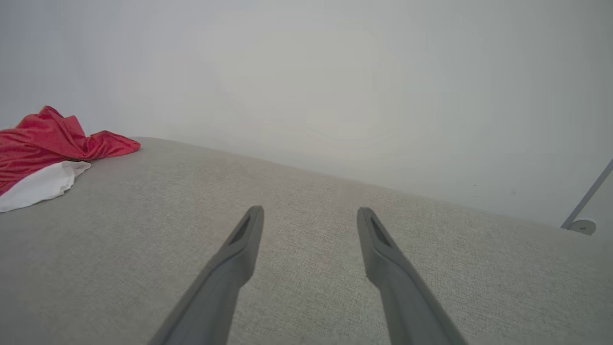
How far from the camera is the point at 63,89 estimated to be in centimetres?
72.4

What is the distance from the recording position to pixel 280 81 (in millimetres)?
470

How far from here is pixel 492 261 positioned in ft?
0.741

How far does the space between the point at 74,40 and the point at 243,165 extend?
0.712m

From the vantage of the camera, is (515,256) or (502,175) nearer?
(515,256)

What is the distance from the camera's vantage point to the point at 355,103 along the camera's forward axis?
440mm

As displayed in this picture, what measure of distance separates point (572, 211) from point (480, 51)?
1.072 ft

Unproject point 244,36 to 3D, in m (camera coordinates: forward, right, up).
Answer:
(0.453, -0.120, 0.262)

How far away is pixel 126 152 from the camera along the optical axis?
43.9cm

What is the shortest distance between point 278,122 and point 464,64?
34.7 cm

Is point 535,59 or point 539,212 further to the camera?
point 539,212

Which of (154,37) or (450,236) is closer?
(450,236)

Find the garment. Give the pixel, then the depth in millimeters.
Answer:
[43,154], 359 millimeters

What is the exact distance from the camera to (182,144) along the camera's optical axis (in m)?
0.482

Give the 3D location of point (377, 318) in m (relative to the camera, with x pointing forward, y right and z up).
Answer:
(0.180, 0.054, -0.113)

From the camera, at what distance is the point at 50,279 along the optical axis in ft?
0.701

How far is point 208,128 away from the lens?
0.604m

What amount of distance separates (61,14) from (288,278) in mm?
946
